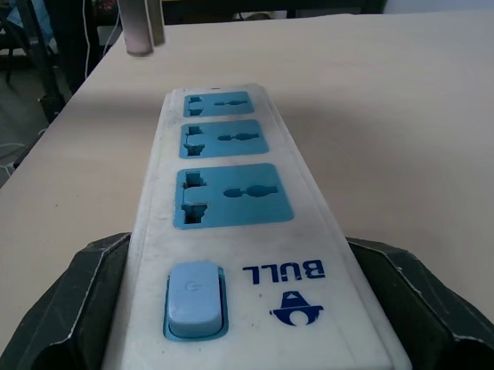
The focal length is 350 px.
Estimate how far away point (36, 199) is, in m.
0.19
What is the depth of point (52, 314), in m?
0.06
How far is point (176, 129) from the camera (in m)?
0.15
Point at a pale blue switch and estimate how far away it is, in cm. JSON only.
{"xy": [194, 297], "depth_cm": 7.1}
